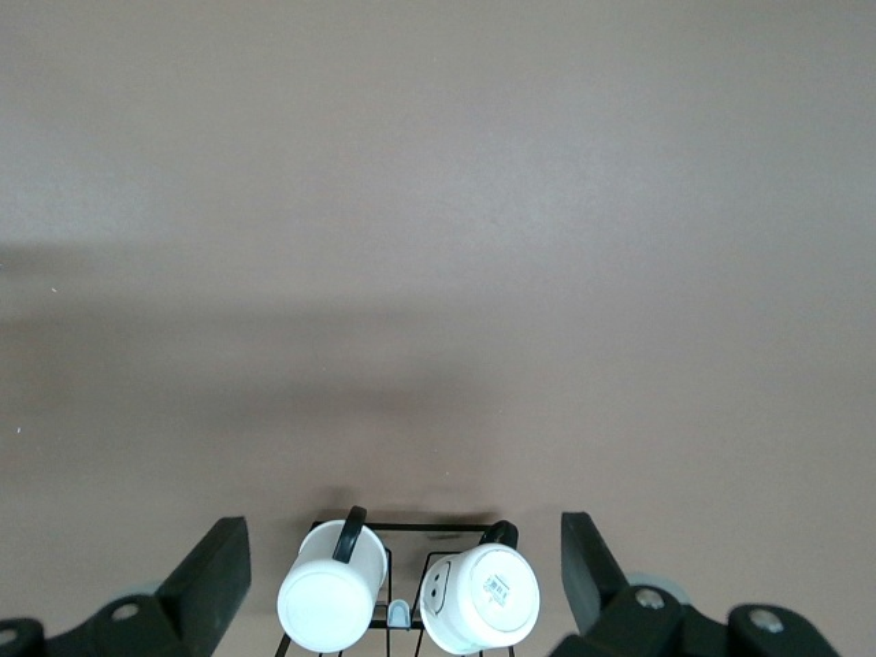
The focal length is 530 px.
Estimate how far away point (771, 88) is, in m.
0.54
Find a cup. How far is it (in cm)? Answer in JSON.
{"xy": [326, 598], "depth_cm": 48.4}
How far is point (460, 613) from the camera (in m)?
0.49
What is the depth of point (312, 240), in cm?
56.9
